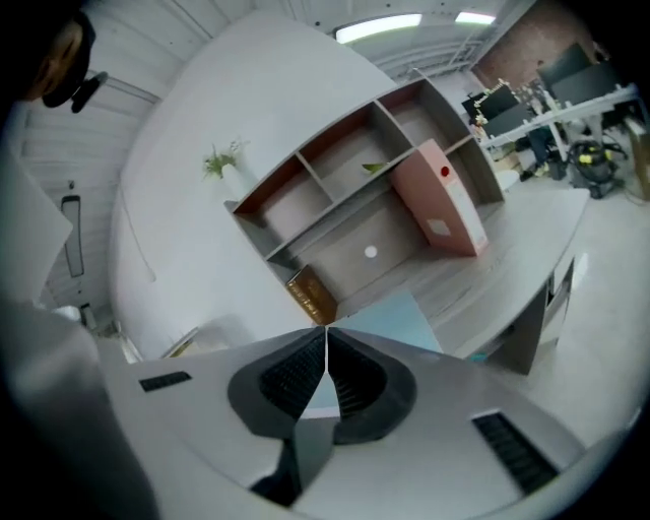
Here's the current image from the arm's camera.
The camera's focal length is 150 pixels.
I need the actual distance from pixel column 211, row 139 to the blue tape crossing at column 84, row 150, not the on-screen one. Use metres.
Not visible
